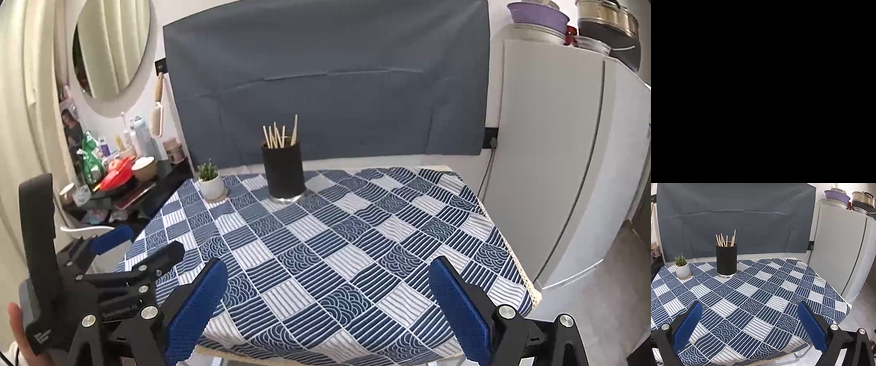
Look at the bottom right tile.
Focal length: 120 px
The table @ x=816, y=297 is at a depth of 530 mm.
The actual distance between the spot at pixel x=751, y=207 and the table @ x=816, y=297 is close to 647 mm.
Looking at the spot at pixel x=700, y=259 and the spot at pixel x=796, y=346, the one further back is the spot at pixel x=700, y=259.
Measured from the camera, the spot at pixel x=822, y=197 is 806 mm away.
